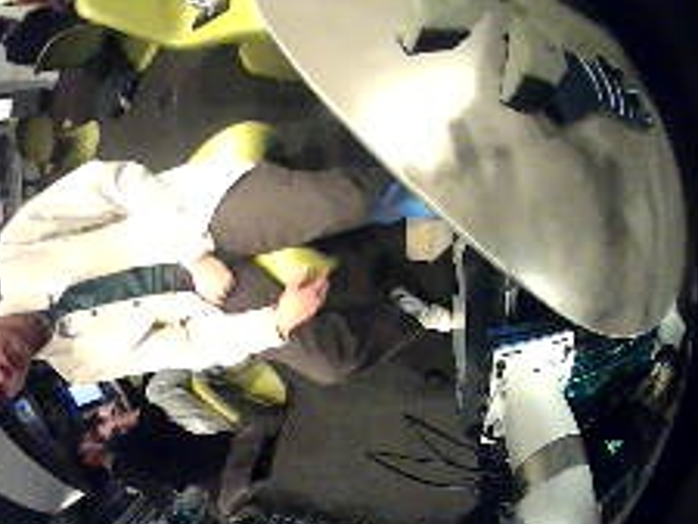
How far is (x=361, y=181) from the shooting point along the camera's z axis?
1.570ft

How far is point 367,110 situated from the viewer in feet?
0.62

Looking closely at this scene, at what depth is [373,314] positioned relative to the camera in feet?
2.56

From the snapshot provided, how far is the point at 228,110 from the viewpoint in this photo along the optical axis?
3.194 feet

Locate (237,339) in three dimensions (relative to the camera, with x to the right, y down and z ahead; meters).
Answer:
(-0.240, 0.173, 0.453)

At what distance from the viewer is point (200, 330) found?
1.487 ft

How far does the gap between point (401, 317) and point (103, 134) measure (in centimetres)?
262.1

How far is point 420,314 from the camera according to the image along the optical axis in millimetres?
880

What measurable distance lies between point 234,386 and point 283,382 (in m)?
0.32

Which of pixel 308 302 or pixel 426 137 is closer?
pixel 426 137

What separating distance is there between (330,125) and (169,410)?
149.7 centimetres

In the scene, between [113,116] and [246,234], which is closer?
[246,234]

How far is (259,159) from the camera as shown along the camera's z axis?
567 millimetres

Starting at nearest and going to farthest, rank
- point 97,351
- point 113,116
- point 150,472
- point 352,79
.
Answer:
point 352,79, point 97,351, point 150,472, point 113,116

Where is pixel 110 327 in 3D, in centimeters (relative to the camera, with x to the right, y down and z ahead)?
(-50.2, 13.6, 31.3)

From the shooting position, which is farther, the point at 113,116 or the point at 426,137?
the point at 113,116

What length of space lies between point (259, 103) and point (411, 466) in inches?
87.00

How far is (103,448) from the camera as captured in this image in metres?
0.44

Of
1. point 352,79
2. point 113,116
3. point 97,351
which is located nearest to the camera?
point 352,79

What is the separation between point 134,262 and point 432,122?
55.4 centimetres

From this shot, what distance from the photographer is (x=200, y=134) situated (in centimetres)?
102.5

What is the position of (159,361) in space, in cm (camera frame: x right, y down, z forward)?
(-43.1, 23.4, 39.2)

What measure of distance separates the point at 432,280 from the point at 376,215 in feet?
1.97
